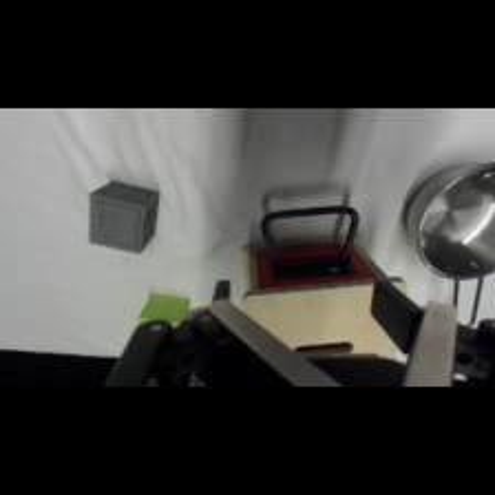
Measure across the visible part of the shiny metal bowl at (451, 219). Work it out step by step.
Real size ≈ 12.7 cm
Edges: (450, 169), (450, 277)
Size in pixels = 277 - 169 = 108 px
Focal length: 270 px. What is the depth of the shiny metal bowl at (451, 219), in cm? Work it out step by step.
Depth = focal length · real size / size in pixels = 270 · 12.7 / 108 = 31.8 cm
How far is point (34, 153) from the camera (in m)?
0.30
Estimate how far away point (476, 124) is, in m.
0.29
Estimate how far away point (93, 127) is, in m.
0.28
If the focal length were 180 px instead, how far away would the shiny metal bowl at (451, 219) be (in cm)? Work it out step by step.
Depth = focal length · real size / size in pixels = 180 · 12.7 / 108 = 21.2 cm
